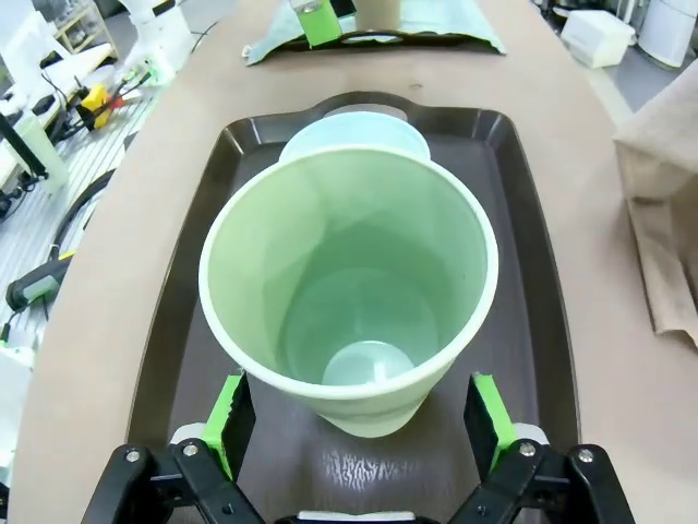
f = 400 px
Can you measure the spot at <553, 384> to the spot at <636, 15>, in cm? approx 324.0 cm
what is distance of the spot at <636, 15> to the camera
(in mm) Maybe 1914 mm.
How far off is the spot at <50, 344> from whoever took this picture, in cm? 29.1 cm from the camera.
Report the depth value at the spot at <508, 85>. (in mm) The spot at <508, 85> sits about 413 mm away.
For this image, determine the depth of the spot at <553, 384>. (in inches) The spot at <553, 384> sits about 8.8 in away.
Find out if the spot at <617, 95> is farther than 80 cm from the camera Yes
